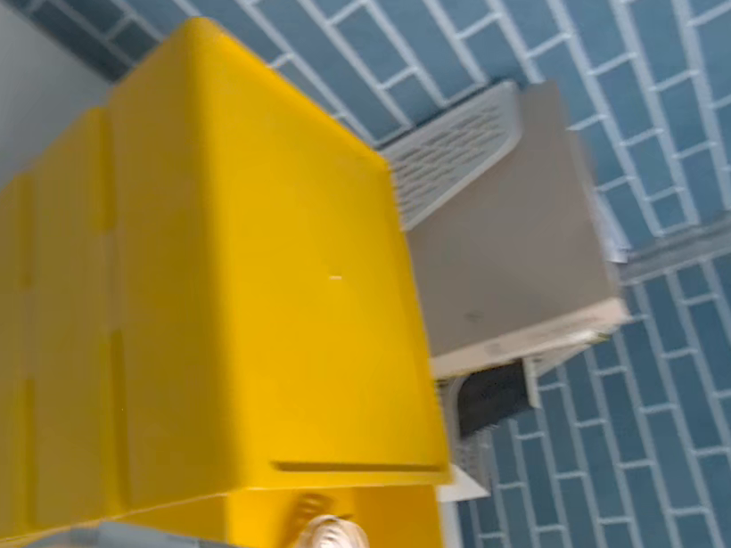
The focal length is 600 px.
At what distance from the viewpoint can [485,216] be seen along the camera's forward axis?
1.977 ft

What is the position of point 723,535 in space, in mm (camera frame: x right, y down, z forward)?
(416, 297, 790)

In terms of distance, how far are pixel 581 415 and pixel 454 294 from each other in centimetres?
43.3

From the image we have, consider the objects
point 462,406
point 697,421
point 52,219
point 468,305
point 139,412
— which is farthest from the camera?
point 697,421

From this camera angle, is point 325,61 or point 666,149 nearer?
point 325,61

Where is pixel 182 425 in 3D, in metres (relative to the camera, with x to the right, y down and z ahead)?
(-0.072, 0.056, 0.220)

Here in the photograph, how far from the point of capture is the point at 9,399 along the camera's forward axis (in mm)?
295

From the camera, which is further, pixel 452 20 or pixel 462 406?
pixel 462 406

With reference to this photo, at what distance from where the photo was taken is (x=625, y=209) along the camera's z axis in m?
0.879

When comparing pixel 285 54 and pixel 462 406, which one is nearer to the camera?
pixel 285 54

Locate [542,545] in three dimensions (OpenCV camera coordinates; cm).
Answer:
(23.9, 36.1, 87.7)

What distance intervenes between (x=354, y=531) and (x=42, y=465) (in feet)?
0.594

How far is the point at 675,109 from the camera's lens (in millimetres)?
730

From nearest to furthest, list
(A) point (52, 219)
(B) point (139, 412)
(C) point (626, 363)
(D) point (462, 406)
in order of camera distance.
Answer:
1. (B) point (139, 412)
2. (A) point (52, 219)
3. (D) point (462, 406)
4. (C) point (626, 363)

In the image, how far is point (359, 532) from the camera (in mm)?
352

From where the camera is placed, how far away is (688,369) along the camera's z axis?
879 millimetres

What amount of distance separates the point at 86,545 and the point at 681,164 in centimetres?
84.2

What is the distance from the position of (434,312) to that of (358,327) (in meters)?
0.299

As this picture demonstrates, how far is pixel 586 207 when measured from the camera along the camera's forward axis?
1.817 feet

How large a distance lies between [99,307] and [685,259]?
2.800 feet

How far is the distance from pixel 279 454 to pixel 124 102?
188 mm

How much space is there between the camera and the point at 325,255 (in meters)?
0.295

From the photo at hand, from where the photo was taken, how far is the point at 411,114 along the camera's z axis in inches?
26.87
